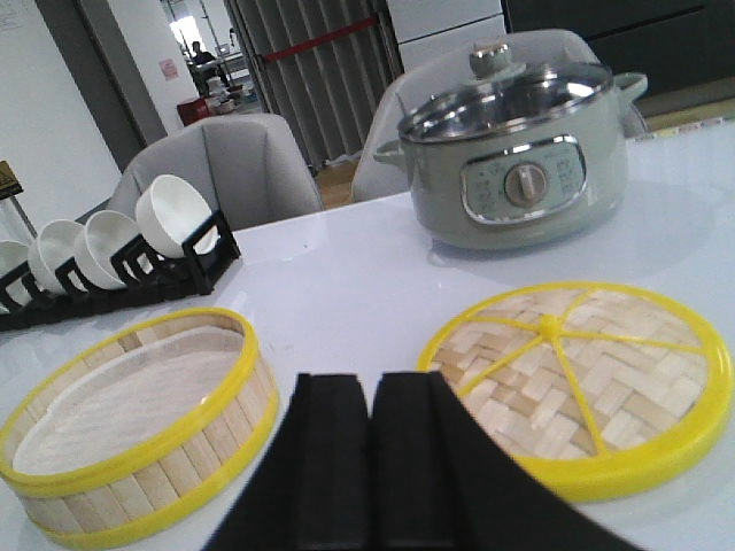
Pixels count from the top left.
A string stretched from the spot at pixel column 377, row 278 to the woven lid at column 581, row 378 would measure 32.5 centimetres.
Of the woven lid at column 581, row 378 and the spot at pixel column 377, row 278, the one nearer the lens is the woven lid at column 581, row 378.
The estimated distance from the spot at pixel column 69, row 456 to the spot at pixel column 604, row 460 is 40.7 centimetres.
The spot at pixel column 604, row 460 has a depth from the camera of 33.1 centimetres.
